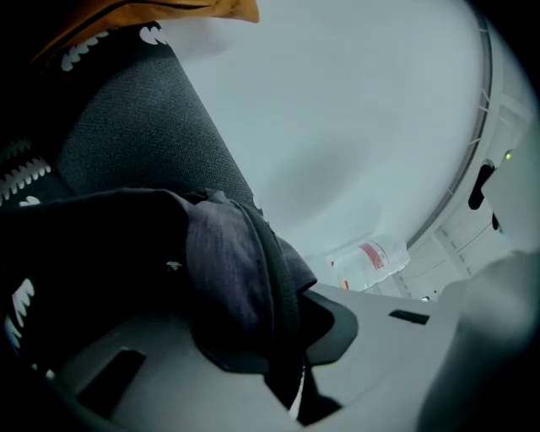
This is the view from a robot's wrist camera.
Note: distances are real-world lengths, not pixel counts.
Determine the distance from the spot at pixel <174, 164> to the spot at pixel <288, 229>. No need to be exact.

17 inches

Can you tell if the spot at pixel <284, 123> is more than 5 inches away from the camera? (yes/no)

Yes

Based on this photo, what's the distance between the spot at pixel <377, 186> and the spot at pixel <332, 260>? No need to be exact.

20 inches

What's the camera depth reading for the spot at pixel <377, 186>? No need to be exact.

17 inches

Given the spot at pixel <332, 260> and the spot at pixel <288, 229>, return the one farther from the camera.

The spot at pixel <332, 260>

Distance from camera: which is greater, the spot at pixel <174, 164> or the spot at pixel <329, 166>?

The spot at pixel <329, 166>

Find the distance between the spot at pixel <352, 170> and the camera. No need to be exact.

14 inches

